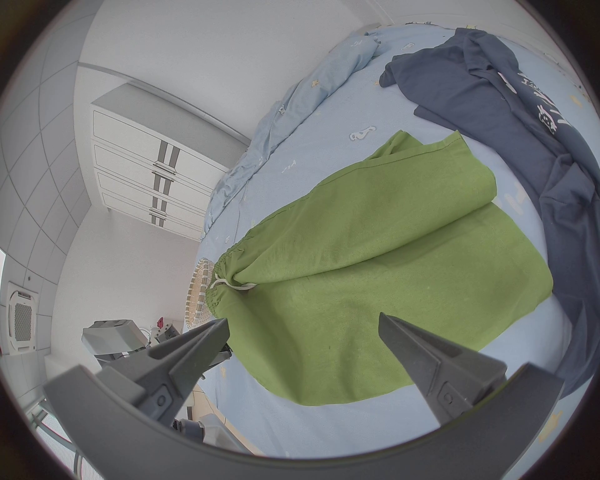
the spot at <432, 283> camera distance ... 11.7 centimeters
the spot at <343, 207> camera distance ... 21.2 centimeters
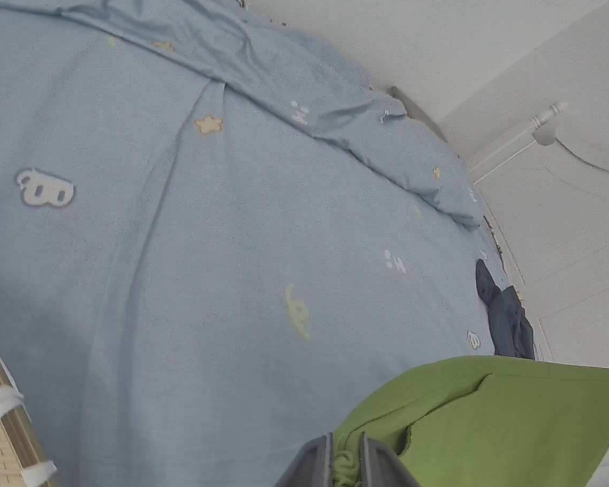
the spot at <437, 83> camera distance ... 135.9 centimeters
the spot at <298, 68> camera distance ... 44.5 centimeters
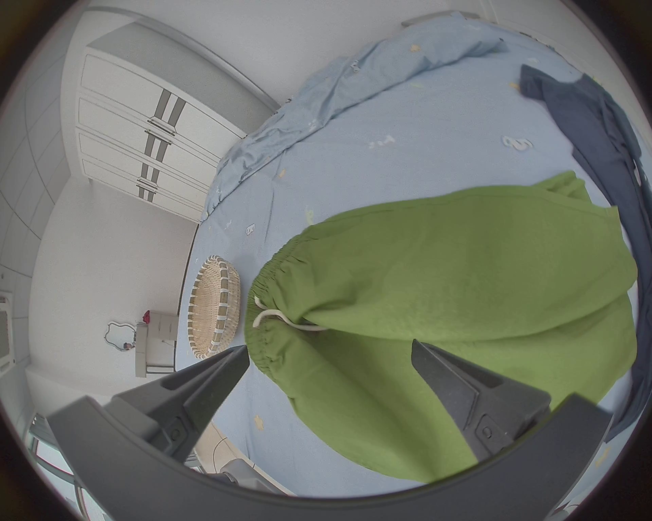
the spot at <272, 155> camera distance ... 55.6 centimeters
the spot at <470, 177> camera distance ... 17.7 centimeters
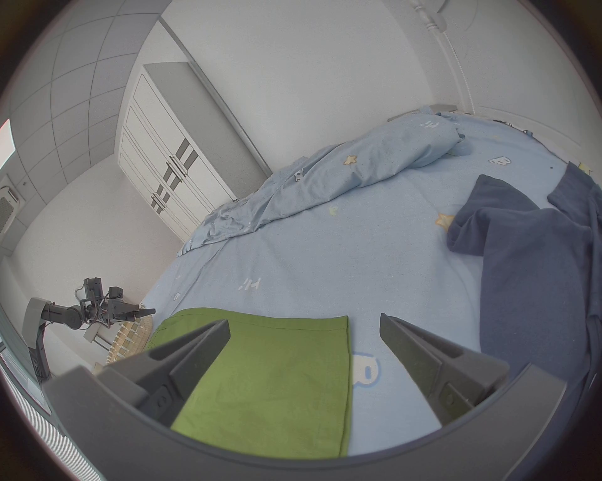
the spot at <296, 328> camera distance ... 17.5 centimeters
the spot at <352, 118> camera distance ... 101.6 centimeters
